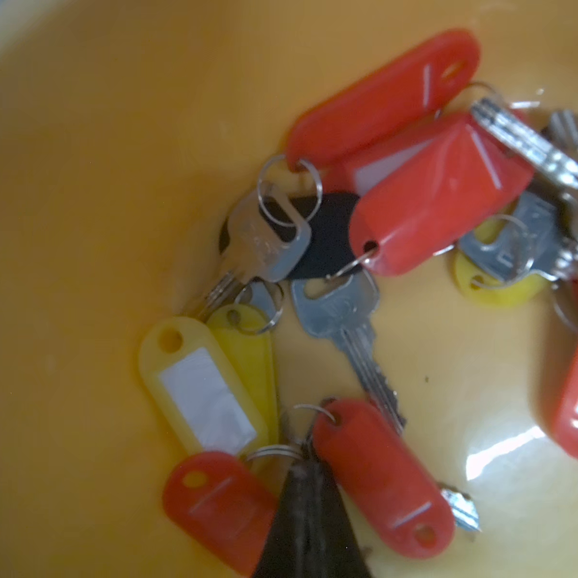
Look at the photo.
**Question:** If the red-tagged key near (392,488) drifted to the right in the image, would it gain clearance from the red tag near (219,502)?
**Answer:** yes

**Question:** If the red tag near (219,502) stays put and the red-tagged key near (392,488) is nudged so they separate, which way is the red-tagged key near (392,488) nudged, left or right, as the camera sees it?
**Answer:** right

